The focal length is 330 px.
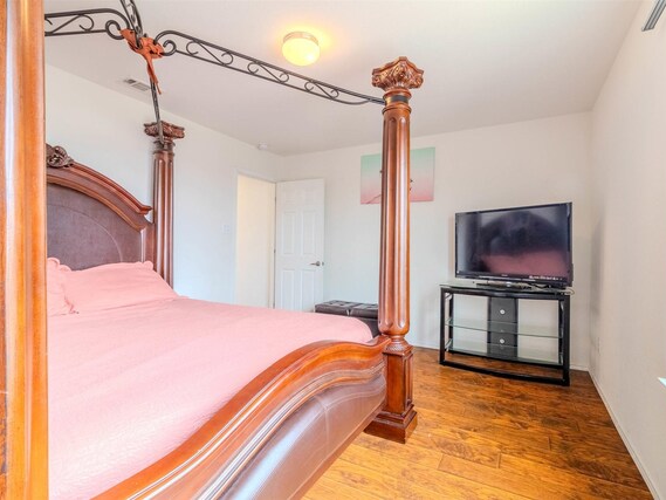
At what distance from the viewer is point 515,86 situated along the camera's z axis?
2.59 metres

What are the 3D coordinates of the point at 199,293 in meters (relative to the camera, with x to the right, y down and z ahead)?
(-1.43, 0.46, 3.56)

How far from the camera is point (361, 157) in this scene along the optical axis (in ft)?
13.8

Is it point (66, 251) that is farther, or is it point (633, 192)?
point (66, 251)

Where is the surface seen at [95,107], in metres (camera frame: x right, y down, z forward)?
(-1.90, -1.15, 2.68)

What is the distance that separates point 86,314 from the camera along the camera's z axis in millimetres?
1831

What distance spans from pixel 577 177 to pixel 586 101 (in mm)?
680

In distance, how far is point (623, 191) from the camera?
2012mm

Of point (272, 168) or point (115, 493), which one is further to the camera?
point (272, 168)

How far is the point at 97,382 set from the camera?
89 cm

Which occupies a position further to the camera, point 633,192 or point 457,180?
point 457,180

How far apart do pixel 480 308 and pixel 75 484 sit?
3.54m

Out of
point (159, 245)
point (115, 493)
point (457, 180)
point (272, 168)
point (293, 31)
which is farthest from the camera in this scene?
point (272, 168)

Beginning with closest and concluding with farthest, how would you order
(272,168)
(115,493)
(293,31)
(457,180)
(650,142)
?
(115,493) < (650,142) < (293,31) < (457,180) < (272,168)

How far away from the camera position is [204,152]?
11.8 ft

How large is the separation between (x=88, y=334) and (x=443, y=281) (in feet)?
10.7

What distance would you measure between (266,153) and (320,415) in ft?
13.0

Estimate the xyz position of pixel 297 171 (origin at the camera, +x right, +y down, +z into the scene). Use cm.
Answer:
(-49, -112, 469)

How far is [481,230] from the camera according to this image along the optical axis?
10.6ft

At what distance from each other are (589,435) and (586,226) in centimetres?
192

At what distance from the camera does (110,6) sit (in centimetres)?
188

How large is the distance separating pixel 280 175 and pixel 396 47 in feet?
9.62

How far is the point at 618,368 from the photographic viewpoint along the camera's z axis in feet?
6.72
